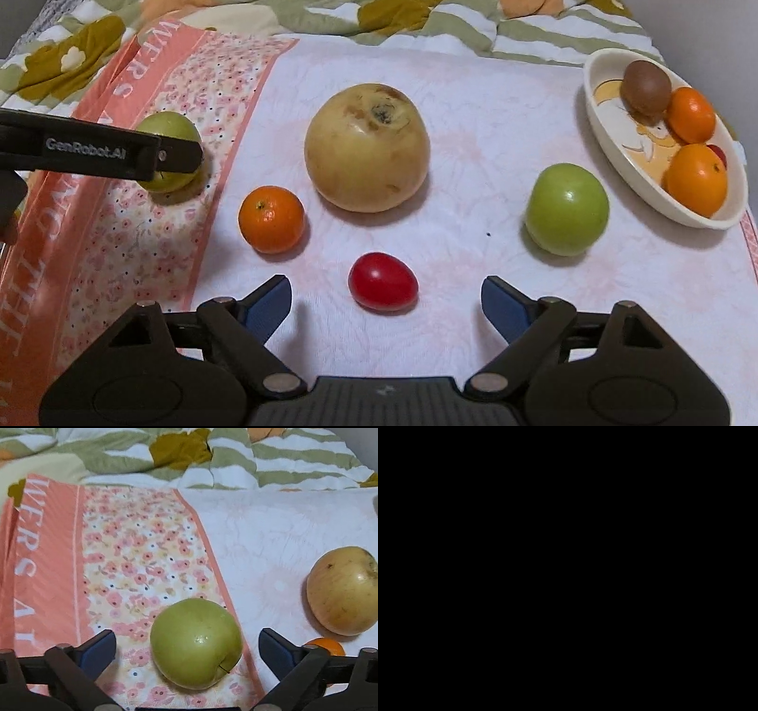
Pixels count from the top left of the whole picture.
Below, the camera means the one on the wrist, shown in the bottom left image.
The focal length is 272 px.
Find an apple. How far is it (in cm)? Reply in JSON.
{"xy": [196, 643], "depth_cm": 13.7}
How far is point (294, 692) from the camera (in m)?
0.069
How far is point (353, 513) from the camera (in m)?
0.301
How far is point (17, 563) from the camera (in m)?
0.186
